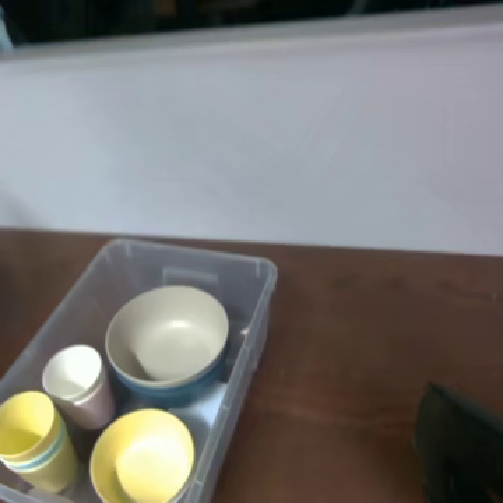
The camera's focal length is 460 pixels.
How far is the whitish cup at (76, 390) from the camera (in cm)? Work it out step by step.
Real size ~ 6.7 cm
Edges: (55, 401), (106, 376)
Apparent size = sqrt((106 - 55)**2 + (401 - 376)**2) = 57 px
Distance from the camera = focal length * real size / apparent size = 460 * 6.7 / 57 = 54.1 cm
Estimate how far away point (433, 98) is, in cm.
63.4
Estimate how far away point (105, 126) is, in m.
0.804
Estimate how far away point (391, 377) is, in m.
0.620
